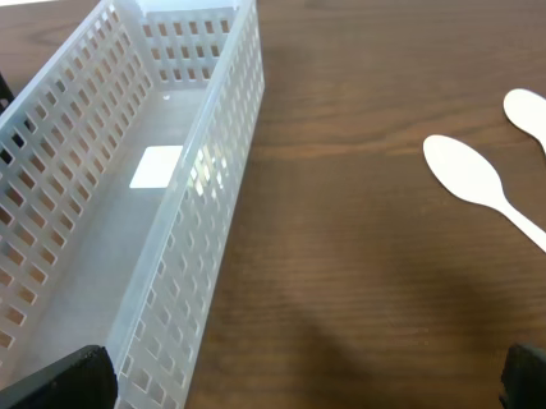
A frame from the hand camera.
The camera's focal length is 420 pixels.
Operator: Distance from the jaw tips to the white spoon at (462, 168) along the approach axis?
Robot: 0.211 metres
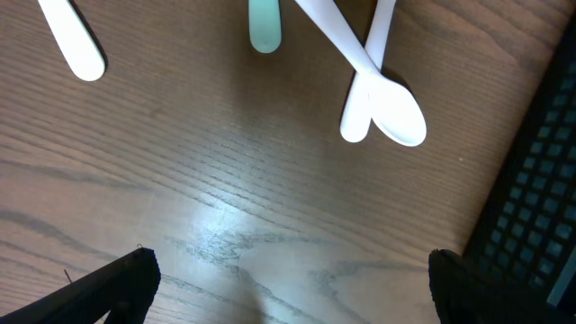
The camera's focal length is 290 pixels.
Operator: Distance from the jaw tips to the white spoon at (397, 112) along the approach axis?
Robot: 0.140 metres
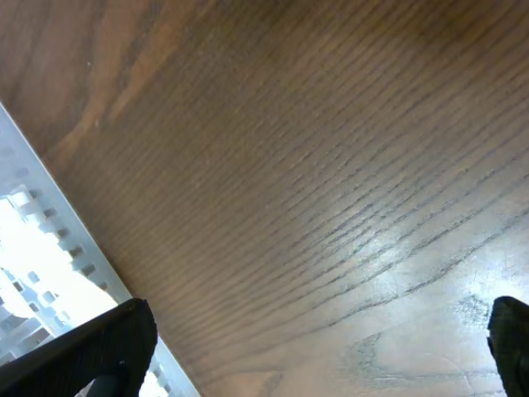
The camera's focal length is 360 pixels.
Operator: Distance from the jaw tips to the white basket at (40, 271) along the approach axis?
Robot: 0.090 metres
